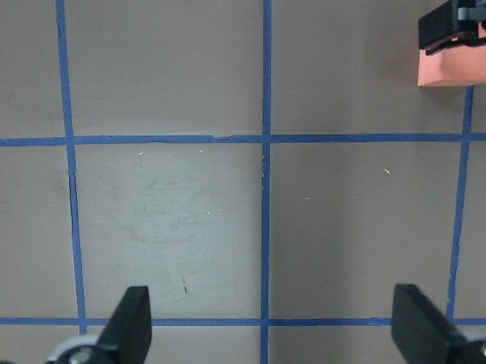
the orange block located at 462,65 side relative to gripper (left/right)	right
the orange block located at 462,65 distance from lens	41.4 centimeters
